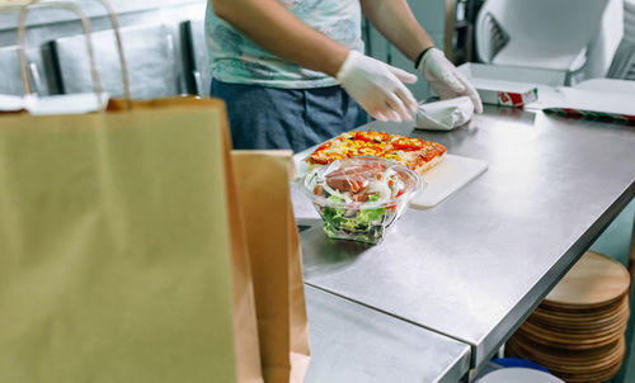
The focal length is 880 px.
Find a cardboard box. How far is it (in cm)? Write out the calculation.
Pixel: (509, 83)
Opposite edges: (459, 70), (561, 84)
Span in the image = sqrt((561 - 459)^2 + (84 - 70)^2) = 103 px
Physical span: about 24.7 cm
Depth = focal length * physical span / span in the image = 880 * 24.7 / 103 = 211.0 cm
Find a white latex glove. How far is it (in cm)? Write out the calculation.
Pixel: (377, 88)
Opposite edges: (343, 64), (414, 112)
Span in the image = sqrt((414 - 343)^2 + (112 - 64)^2) = 86 px
Physical span: about 16.6 cm
Depth = focal length * physical span / span in the image = 880 * 16.6 / 86 = 169.9 cm
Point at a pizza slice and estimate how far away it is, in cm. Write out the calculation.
Pixel: (381, 149)
Opposite edges: (318, 147), (446, 151)
Span in the image = sqrt((446 - 318)^2 + (151 - 147)^2) = 128 px
Physical span: about 23.8 cm
Depth = focal length * physical span / span in the image = 880 * 23.8 / 128 = 163.6 cm
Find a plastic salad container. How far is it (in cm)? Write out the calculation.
Pixel: (361, 197)
Opposite edges: (313, 202), (422, 188)
Span in the image = sqrt((422 - 313)^2 + (202 - 188)^2) = 110 px
Physical span: about 16.9 cm
Depth = focal length * physical span / span in the image = 880 * 16.9 / 110 = 135.2 cm
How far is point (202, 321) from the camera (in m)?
1.002
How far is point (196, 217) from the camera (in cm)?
98.4
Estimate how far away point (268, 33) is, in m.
1.729
